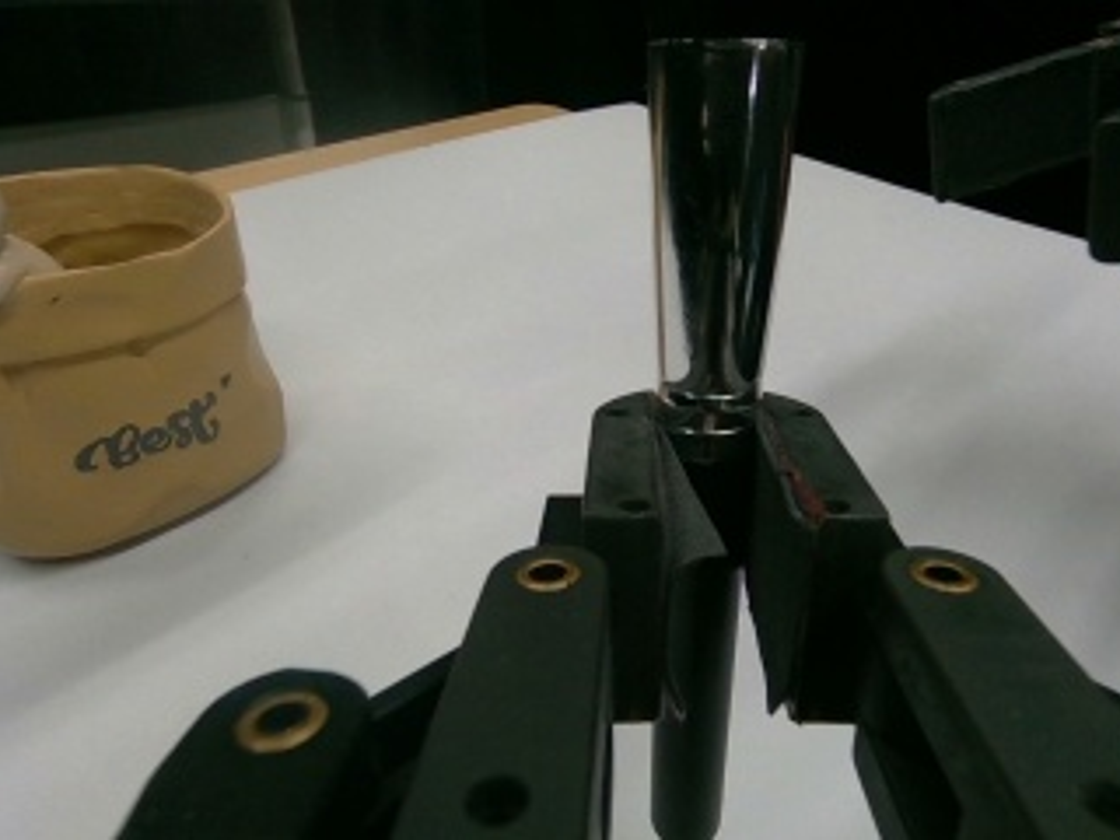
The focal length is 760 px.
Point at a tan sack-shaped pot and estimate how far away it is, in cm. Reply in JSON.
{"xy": [99, 393], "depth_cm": 17.4}
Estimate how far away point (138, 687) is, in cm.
16.9
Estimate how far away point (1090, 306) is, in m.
0.367
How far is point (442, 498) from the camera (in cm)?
22.5
